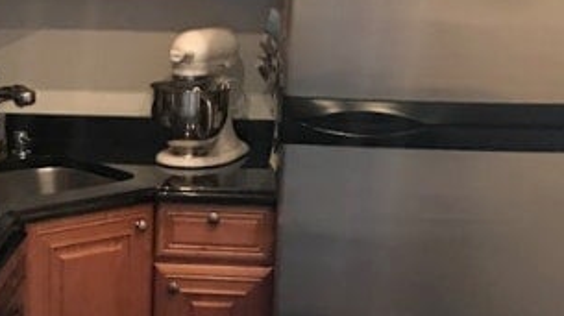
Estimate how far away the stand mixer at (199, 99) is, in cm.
301.8
